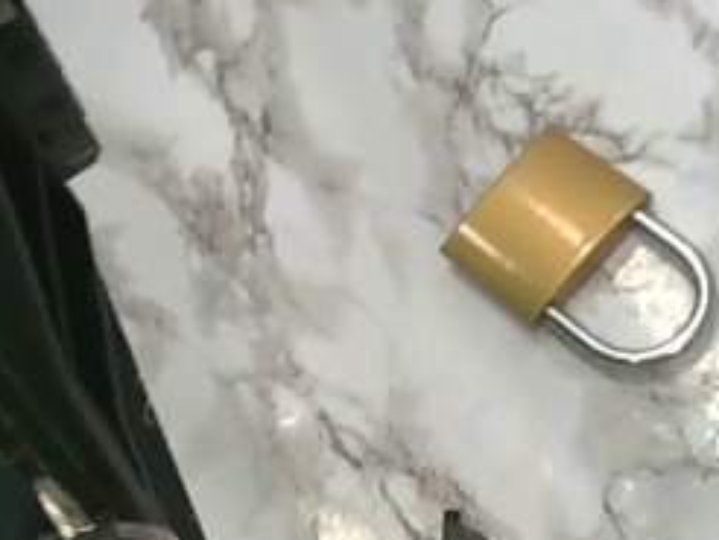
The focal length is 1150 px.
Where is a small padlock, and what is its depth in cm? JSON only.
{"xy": [556, 214], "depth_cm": 43.2}
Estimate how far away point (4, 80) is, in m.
0.197
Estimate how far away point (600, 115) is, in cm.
45.9
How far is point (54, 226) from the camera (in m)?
0.222
